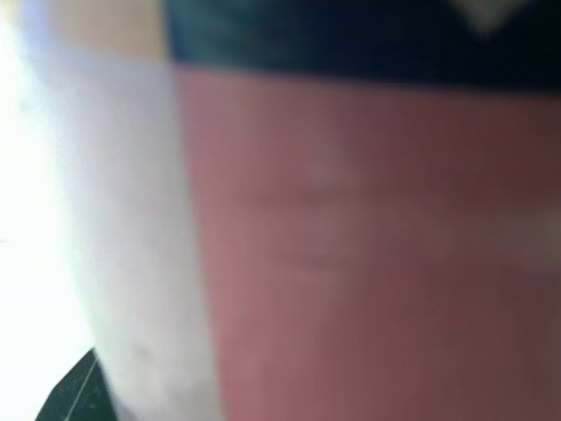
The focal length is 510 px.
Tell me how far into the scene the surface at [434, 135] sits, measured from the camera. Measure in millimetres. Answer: About 51 mm.
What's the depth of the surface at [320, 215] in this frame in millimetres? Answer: The camera is 48 mm from the surface at [320, 215].
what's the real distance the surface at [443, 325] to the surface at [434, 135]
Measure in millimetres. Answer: Around 19 mm, point to point.
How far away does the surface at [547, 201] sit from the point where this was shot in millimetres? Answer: About 55 mm.
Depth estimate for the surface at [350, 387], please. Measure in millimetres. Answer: Close to 46 mm.
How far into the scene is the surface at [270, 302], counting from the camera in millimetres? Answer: The camera is 50 mm from the surface at [270, 302].
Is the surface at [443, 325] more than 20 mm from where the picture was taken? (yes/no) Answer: yes
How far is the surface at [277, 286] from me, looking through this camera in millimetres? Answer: The surface at [277, 286] sits about 49 mm away.
